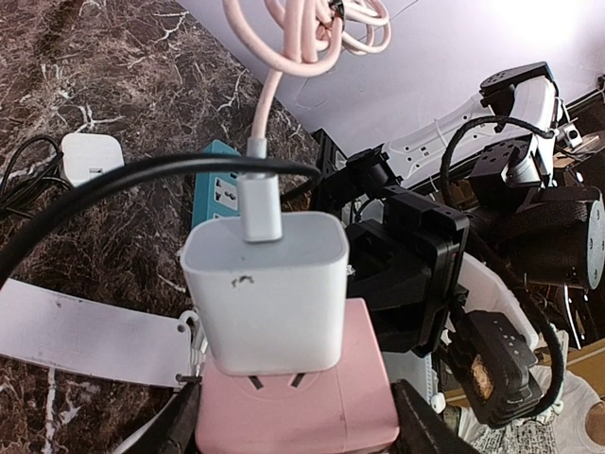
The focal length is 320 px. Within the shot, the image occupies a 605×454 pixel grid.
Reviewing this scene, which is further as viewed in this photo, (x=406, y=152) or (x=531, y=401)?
(x=406, y=152)

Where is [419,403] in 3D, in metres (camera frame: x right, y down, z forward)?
(0.033, 0.046, 0.073)

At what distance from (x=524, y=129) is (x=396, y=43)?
0.466 meters

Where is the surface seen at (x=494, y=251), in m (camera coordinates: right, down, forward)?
(0.134, 0.015, 0.189)

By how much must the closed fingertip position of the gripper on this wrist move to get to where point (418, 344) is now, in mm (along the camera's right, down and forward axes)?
(71, 15, 83)

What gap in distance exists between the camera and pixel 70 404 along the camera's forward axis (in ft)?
0.574

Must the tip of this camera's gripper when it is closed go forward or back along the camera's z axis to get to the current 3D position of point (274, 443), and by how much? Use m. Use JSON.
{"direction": "back", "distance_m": 0.017}

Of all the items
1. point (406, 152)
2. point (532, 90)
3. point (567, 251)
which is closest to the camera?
point (567, 251)

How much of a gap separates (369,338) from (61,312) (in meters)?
0.225

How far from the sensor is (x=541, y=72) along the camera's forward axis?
29.1 centimetres

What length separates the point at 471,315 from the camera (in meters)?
0.135

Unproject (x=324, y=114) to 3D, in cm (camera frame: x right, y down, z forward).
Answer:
(7.2, -27.1, 73.9)

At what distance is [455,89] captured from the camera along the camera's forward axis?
640mm

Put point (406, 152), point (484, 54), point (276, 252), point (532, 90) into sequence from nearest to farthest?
1. point (276, 252)
2. point (532, 90)
3. point (406, 152)
4. point (484, 54)

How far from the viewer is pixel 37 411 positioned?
0.502 ft

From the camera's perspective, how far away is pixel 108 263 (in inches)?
9.88

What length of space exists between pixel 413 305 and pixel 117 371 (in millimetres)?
221

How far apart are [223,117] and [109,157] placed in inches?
9.20

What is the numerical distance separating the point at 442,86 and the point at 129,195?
67.8 cm

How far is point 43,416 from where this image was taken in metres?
0.154

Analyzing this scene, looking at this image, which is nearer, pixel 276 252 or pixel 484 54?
pixel 276 252

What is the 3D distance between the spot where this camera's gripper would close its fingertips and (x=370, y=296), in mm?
73

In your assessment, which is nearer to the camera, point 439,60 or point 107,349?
point 107,349

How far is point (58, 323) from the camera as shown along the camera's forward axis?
193 mm

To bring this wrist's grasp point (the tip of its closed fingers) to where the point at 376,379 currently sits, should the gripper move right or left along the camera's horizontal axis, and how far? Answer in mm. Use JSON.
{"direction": "right", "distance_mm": 22}

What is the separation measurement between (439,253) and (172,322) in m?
0.226

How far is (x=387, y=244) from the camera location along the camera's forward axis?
0.580 ft
